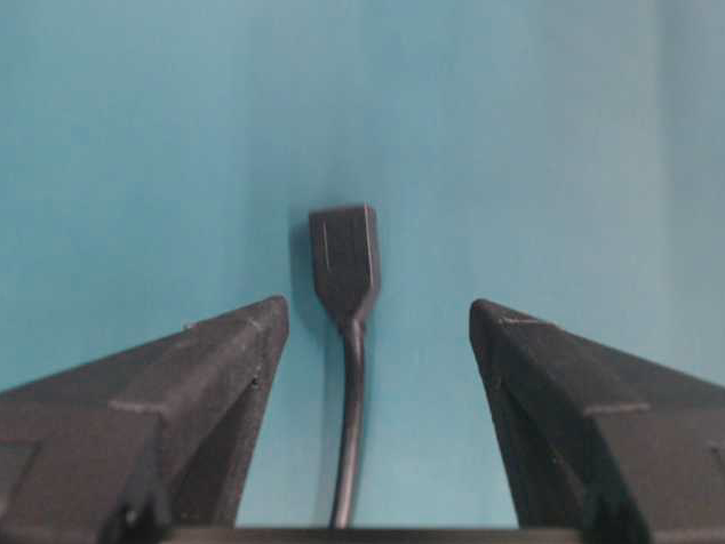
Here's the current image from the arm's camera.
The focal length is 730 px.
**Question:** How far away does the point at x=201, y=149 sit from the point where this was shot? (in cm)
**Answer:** 21.9 cm.

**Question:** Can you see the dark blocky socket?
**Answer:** Yep.

